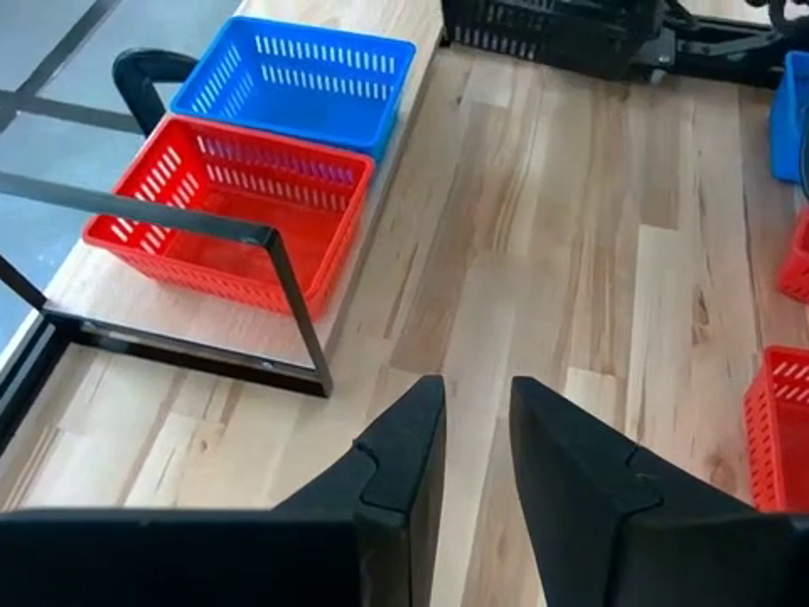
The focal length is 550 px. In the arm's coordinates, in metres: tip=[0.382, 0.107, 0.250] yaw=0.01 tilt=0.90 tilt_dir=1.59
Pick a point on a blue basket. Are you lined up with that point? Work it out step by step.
Blue basket: at (295, 81)
Spot straight below the gripper: (459, 563)
Offset right in the image ≈ -0.134 m
Offset up in the image ≈ 0.370 m
Image right, in the arm's axes = (cos(yaw), sin(yaw)) = (cos(0.01), sin(0.01)) = (1.000, 0.010)
Image up, in the arm's axes = (-sin(yaw), cos(yaw)) = (-0.010, 1.000)
Move = offset right · image right + offset up · image up = -0.134 · (1.000, 0.010) + 0.370 · (-0.010, 1.000) = (-0.138, 0.369) m
Goal = tip + move = (0.382, 0.107) + (-0.138, 0.369) = (0.244, 0.476) m
Length of the move = √((-0.138)² + 0.369²) = 0.394 m
Lined up (within 0.02 m)? 0.394 ≥ 0.02, so no
